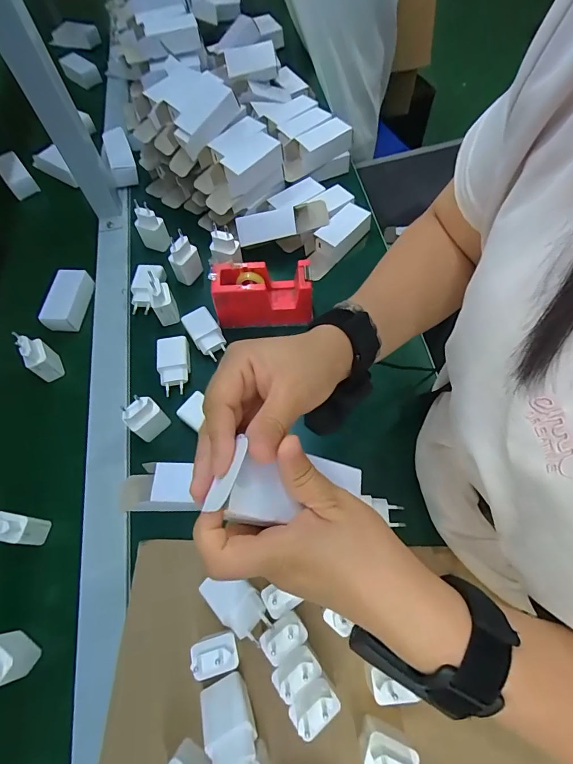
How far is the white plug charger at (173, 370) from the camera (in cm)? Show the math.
Edges: (178, 336), (182, 394)
Physical span ≈ 7.7 cm
Span in pixels = √((182 - 178)² + (394 - 336)²) = 58 px
Focal length ≈ 380 px
Depth = focal length × physical span / span in pixels = 380 × 7.7 / 58 = 50.4 cm
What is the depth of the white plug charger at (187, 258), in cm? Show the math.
Edges: (178, 231), (199, 277)
Physical span ≈ 7.4 cm
Span in pixels = √((199 - 178)² + (277 - 231)²) = 51 px
Depth = focal length × physical span / span in pixels = 380 × 7.4 / 51 = 55.1 cm
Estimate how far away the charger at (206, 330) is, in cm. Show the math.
Edges: (186, 314), (215, 361)
Physical span ≈ 7.6 cm
Span in pixels = √((215 - 186)² + (361 - 314)²) = 55 px
Depth = focal length × physical span / span in pixels = 380 × 7.6 / 55 = 52.5 cm
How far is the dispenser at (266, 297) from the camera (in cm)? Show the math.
Edges: (211, 296), (312, 292)
Physical span ≈ 13.8 cm
Span in pixels = √((312 - 211)² + (296 - 292)²) = 101 px
Depth = focal length × physical span / span in pixels = 380 × 13.8 / 101 = 51.9 cm
